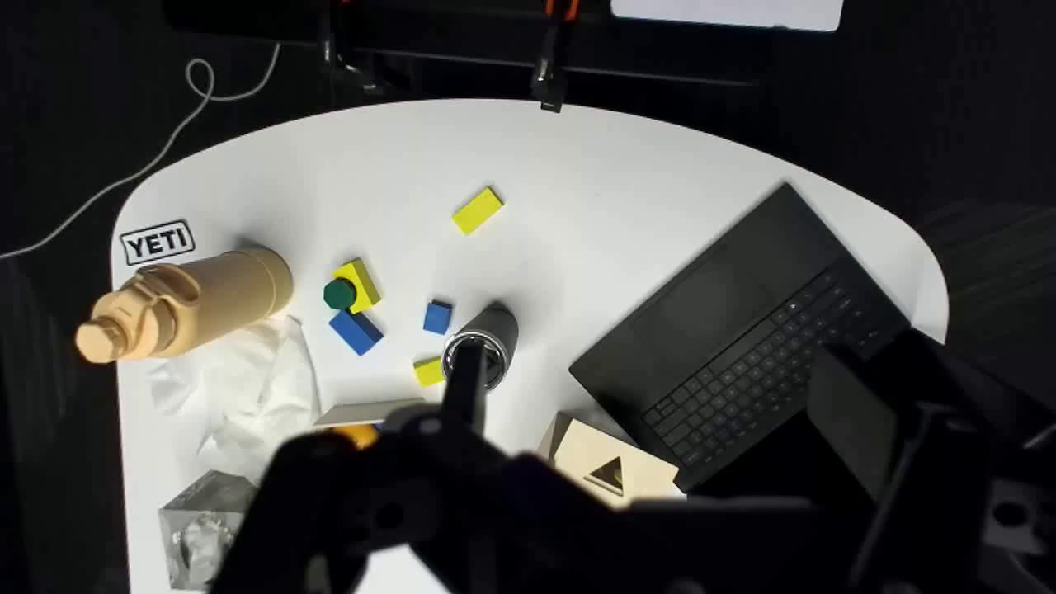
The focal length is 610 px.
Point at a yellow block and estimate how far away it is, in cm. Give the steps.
Position in the image: (478, 212)
Edge pixels: (457, 227), (497, 194)
Apparent size = √((497 − 457)² + (227 − 194)²) = 52 px
Actual size ≈ 6.3 cm
Distance from the camera = focal length × actual size / apparent size = 610 × 6.3 / 52 = 73.9 cm
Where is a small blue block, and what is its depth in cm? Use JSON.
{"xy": [436, 317], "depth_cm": 77.1}
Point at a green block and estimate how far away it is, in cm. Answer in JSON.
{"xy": [338, 293], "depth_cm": 76.0}
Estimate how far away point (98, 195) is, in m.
1.534
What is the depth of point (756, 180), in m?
0.704
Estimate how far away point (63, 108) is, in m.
1.496
